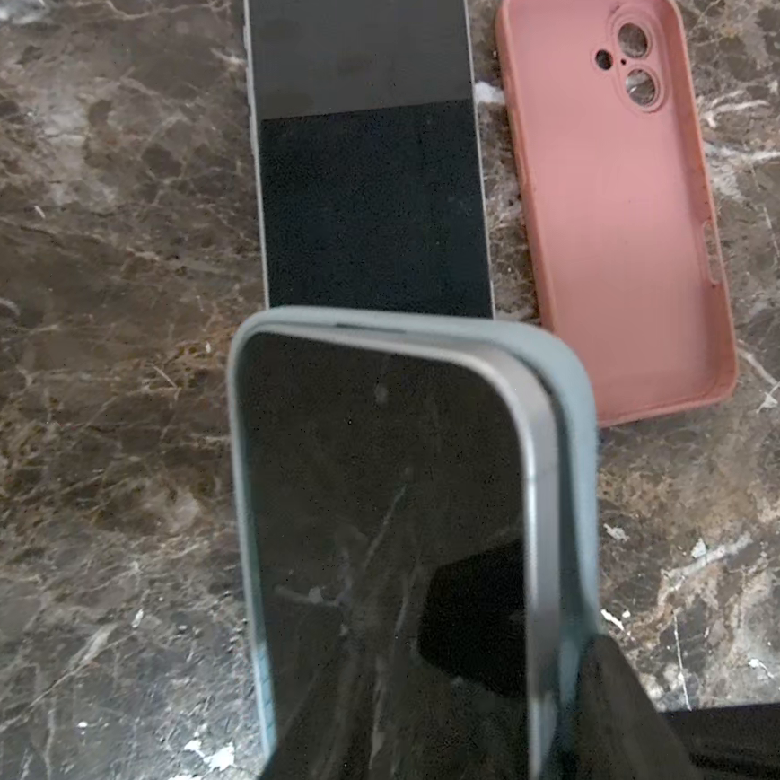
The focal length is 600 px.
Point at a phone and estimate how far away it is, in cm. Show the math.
Position in the image: (357, 11)
Edge pixels: (252, 131), (473, 112)
Size in the image = √((473 − 252)² + (131 − 112)²) = 222 px
Physical size ≈ 7.0 cm
Depth = focal length × physical size / size in the image = 600 × 7.0 / 222 = 18.9 cm
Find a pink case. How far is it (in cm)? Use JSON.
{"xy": [609, 157], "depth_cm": 22.4}
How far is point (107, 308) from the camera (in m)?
0.17
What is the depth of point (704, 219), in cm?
23.1
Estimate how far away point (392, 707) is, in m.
0.10
